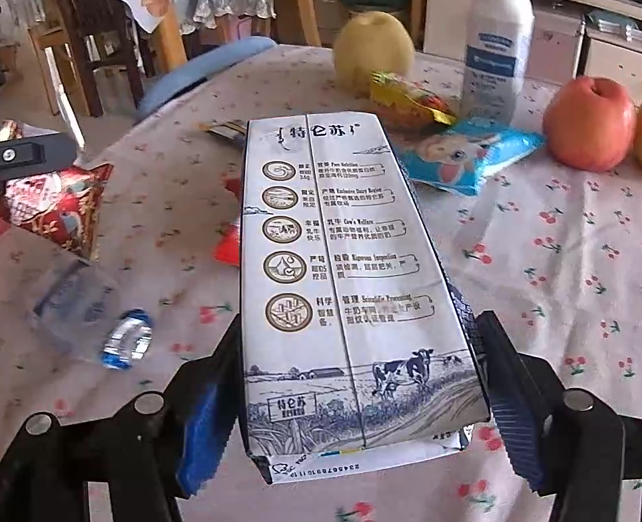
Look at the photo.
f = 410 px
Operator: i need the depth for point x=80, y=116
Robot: 156 cm.
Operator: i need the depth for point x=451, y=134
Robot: 26 cm.
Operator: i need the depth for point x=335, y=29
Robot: 146 cm.
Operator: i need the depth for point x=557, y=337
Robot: 17 cm.
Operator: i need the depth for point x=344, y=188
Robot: 13 cm.
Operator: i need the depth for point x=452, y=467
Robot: 14 cm.
